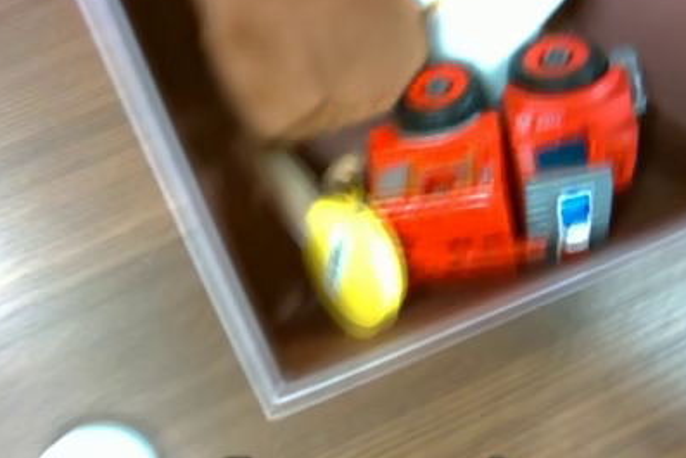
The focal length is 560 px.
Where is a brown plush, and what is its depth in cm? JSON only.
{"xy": [313, 35], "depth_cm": 17.0}
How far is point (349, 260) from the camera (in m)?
0.201
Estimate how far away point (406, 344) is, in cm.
18.2
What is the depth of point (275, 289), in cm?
25.6
